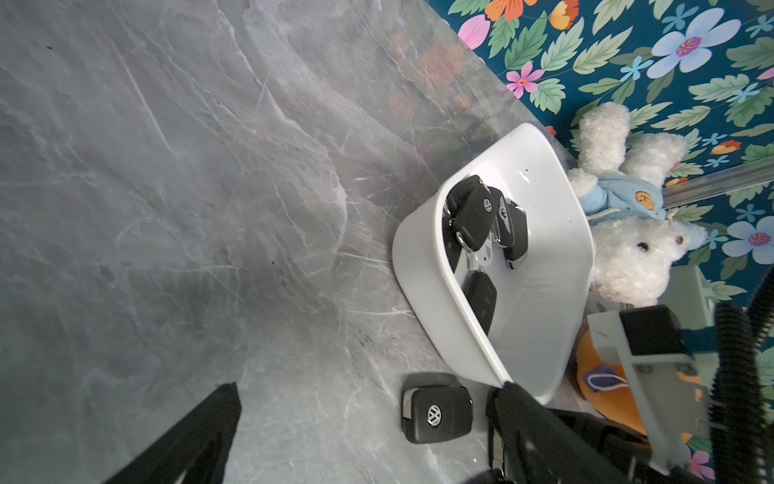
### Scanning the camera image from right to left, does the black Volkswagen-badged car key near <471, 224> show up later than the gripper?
no

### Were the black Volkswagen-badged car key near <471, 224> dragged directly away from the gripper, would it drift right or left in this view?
right

